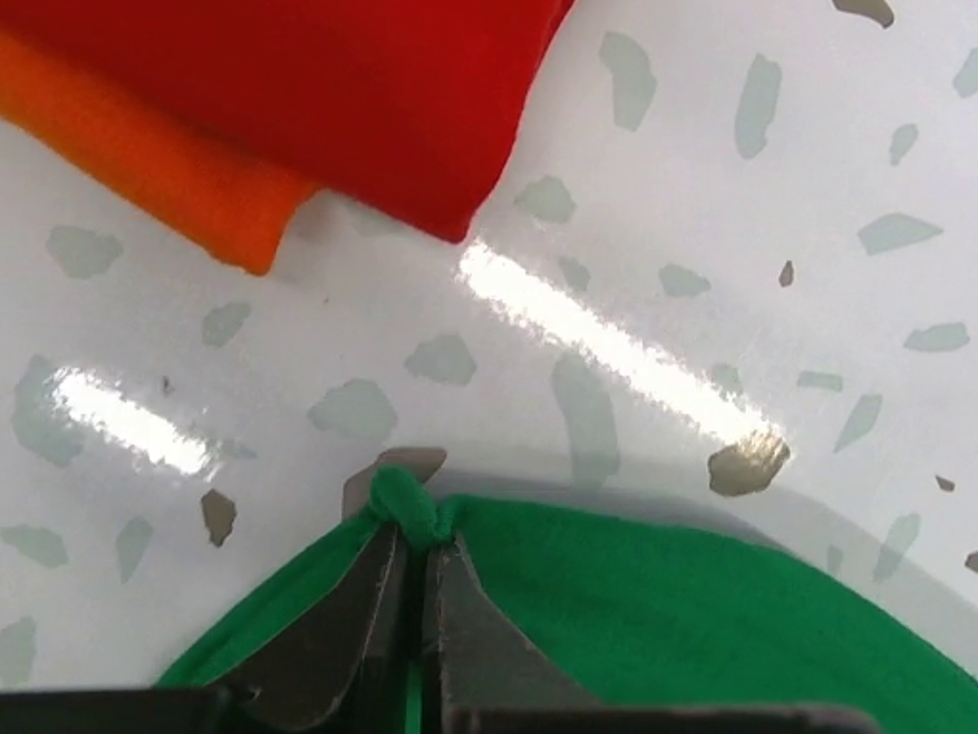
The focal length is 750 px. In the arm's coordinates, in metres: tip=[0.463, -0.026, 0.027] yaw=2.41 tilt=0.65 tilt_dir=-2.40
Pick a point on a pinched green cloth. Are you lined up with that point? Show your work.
Pinched green cloth: pixel (413, 506)
Where the gripper would land, going straight down: (417, 520)
Error right in the image ≈ -0.001 m
Error up in the image ≈ 0.007 m
Image right, in the arm's axes = (cos(yaw), sin(yaw)) = (cos(2.41), sin(2.41)) = (-0.744, 0.668)
Image up, in the arm's axes = (-sin(yaw), cos(yaw)) = (-0.668, -0.744)
Move = error right × image right + error up × image up = -0.001 × (-0.744, 0.668) + 0.007 × (-0.668, -0.744) = (-0.004, -0.006) m
Goal = tip + move = (0.463, -0.026) + (-0.004, -0.006) = (0.459, -0.032) m
Distance to move = √((-0.004)² + (-0.006)²) = 0.007 m
Lined up (within 0.02 m)? 0.007 < 0.02, so yes
